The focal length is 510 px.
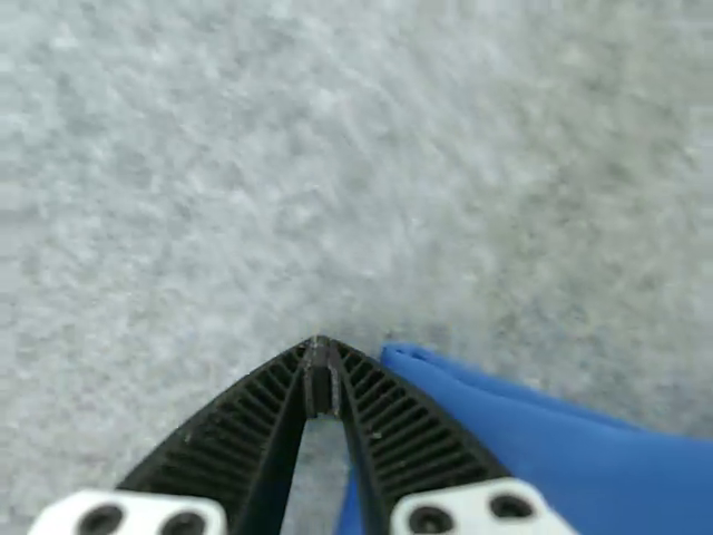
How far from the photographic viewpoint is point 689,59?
0.118 metres

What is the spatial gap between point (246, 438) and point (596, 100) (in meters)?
0.106

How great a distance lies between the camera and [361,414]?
0.097m

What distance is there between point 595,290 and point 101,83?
0.123 metres

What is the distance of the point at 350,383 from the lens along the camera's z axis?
10.6 cm

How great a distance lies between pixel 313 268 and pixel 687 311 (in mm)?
95

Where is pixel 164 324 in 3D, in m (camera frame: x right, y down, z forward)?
(-0.042, 0.014, 0.118)

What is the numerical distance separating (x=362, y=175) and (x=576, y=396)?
0.078m

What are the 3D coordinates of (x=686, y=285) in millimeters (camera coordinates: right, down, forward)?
(85, 6, 127)

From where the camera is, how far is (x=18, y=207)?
0.364 feet

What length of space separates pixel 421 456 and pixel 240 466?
1.20 inches

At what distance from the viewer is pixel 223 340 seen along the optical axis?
0.119 m

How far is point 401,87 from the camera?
0.371 feet

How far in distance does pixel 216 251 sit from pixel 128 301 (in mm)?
23

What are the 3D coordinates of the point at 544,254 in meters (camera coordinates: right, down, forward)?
(0.048, -0.002, 0.123)

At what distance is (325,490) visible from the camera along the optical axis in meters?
0.127

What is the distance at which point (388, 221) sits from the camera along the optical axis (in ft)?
0.387

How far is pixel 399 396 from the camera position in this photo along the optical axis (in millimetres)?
103
